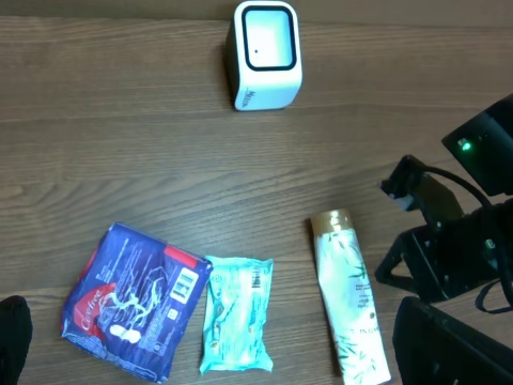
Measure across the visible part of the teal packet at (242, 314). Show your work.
True size ≈ 6.8 cm
Edge pixels: (205, 314), (265, 315)
Size in the image = √((265 − 205)² + (315 − 314)²) = 60 px
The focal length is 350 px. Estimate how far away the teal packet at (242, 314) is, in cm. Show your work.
Depth = focal length × true size ÷ size in the image = 350 × 6.8 ÷ 60 = 39.7 cm
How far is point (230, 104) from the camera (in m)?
0.50
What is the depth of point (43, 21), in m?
0.49
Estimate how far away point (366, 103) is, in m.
0.55
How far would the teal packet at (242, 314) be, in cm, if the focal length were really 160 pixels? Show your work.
Depth = focal length × true size ÷ size in the image = 160 × 6.8 ÷ 60 = 18.1 cm
